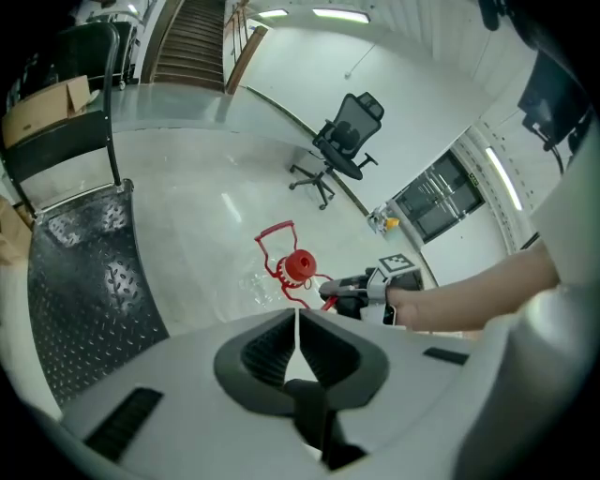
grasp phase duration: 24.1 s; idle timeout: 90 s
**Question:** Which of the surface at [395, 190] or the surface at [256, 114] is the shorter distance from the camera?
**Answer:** The surface at [256, 114].

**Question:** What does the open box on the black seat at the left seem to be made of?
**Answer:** It seems to be made of brown cardboard.

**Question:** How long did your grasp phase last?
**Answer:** 24.1 seconds

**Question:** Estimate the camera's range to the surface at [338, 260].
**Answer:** 1.17 m.

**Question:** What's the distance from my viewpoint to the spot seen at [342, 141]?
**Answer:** 1.31 m.

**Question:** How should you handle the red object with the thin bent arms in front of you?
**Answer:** Close your jaws gently around a firm part of it, taking care not to bend its thin arms or pinch the nearby hand.

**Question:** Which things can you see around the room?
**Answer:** I can see a black swivel chair, a staircase, a box on a black seat, a red object with thin arms, a person's arm and some ceiling lights.

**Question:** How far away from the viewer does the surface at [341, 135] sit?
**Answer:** 1.27 m.

